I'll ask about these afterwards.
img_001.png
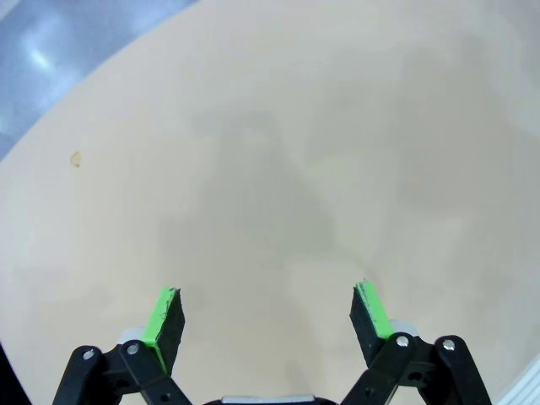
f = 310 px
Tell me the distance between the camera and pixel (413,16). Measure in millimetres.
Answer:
299mm.
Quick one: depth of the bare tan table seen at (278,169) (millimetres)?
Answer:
281mm.
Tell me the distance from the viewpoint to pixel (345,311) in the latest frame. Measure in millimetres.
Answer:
259mm.
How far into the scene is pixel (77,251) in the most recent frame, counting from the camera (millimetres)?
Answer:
283mm.
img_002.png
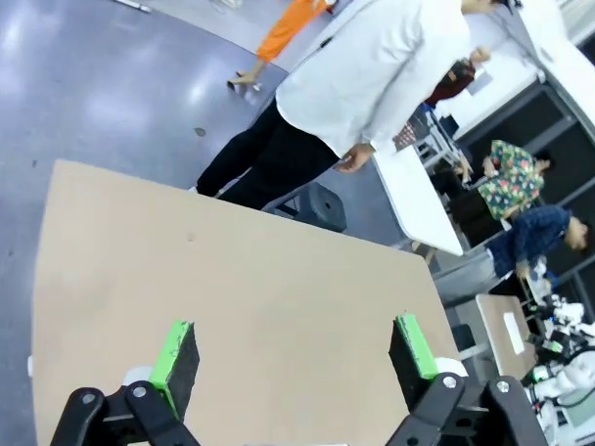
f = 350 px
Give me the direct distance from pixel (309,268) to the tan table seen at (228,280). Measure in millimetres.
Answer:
226mm.
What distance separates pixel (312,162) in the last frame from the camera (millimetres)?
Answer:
1121mm.
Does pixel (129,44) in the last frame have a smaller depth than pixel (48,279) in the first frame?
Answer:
No.
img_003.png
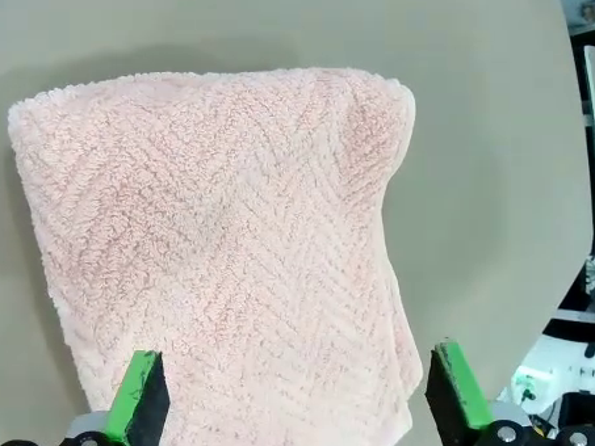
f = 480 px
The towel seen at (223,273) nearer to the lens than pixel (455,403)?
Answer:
No.
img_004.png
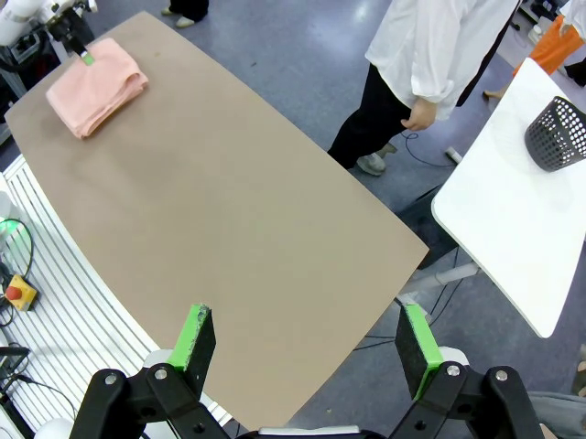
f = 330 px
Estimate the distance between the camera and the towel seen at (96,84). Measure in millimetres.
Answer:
717mm.
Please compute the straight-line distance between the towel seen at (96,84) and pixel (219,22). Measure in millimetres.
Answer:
1711mm.
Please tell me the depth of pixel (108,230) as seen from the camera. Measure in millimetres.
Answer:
676mm.
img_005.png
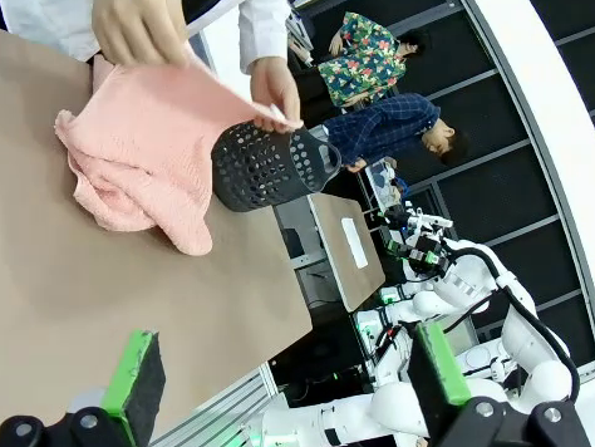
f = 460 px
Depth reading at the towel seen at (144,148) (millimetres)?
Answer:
636mm.
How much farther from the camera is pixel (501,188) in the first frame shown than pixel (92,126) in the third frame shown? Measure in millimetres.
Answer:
94mm.
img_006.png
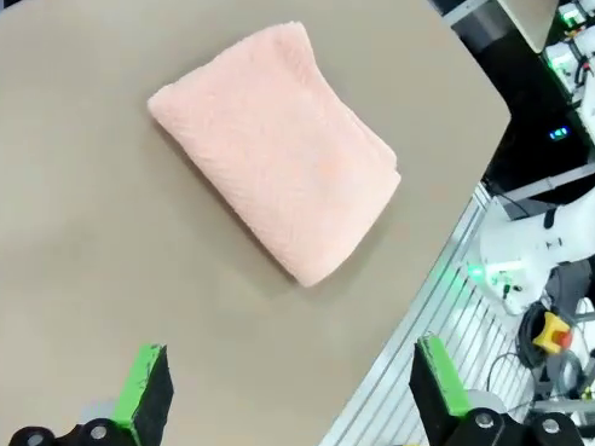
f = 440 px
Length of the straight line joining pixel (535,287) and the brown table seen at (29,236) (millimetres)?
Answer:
904mm.
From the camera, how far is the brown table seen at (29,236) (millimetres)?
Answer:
343mm.
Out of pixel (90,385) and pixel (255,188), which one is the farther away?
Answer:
Pixel (255,188).
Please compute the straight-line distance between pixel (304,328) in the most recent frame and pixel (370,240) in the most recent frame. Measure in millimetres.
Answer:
150mm.
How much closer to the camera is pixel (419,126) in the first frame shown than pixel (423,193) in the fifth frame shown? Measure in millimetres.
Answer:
4384mm.
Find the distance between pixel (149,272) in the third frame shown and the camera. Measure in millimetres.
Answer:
182mm.
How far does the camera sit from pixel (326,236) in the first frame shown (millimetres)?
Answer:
270mm.
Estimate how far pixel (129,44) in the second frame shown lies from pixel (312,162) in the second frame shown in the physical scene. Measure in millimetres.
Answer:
1935mm.
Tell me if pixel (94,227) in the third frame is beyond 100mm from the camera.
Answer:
Yes.
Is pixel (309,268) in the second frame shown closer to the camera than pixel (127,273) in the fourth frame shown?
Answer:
No.
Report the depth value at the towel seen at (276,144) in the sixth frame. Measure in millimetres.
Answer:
448mm.
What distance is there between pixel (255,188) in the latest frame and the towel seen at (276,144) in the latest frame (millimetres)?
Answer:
57mm.
